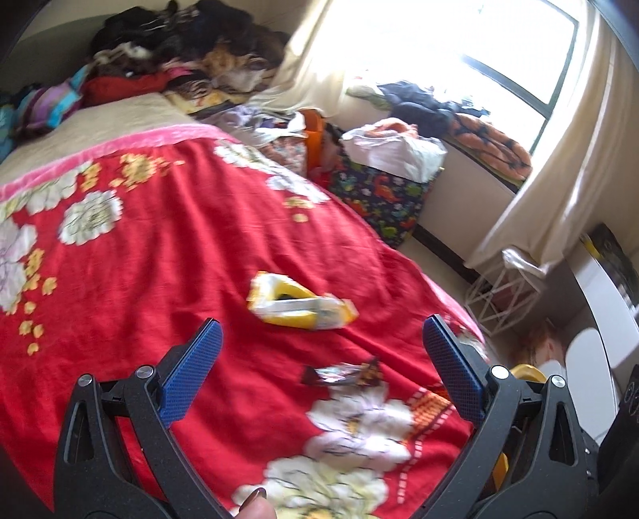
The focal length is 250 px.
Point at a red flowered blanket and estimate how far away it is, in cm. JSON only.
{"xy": [179, 279], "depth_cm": 20.7}
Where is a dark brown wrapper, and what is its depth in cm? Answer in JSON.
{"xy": [343, 375], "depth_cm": 19.5}
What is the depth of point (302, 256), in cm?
29.5
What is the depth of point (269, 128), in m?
1.10
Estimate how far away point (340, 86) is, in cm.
130.5
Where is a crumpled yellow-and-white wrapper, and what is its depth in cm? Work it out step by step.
Position in the image: (297, 305)
Edges: (298, 328), (306, 288)
Apparent size = √((306 - 298)² + (328 - 288)²) = 41 px
Real size ≈ 3.9 cm
Depth = focal length × real size / apparent size = 250 × 3.9 / 41 = 23.8 cm
